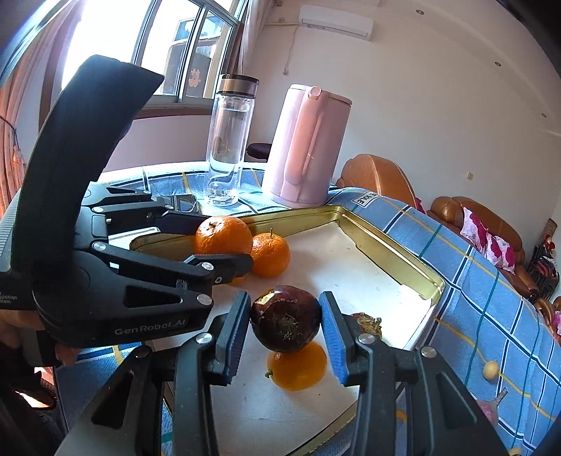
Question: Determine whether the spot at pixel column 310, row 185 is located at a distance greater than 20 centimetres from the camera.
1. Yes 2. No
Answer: 1

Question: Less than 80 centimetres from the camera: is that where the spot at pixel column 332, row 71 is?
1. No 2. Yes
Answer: 1

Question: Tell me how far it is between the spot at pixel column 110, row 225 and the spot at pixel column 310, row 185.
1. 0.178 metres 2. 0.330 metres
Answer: 2

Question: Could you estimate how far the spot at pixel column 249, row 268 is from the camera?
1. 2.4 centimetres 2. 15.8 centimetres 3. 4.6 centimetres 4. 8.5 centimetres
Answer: 2

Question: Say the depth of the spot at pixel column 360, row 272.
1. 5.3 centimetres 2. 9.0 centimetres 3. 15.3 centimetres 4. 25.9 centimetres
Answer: 4

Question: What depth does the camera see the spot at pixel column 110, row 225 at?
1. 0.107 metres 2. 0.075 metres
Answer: 1

